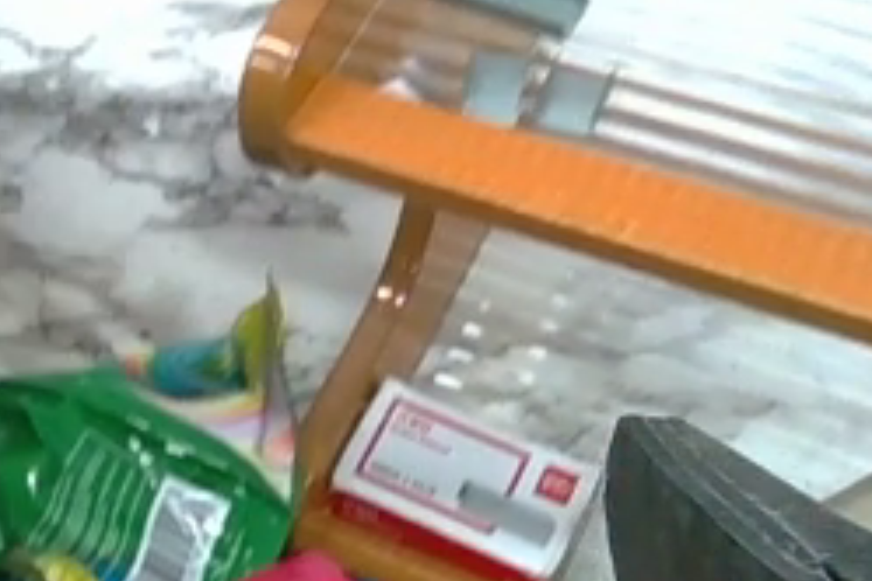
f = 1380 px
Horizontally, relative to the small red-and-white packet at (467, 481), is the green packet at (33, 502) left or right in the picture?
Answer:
left
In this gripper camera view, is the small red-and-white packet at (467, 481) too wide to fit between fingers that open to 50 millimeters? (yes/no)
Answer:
no
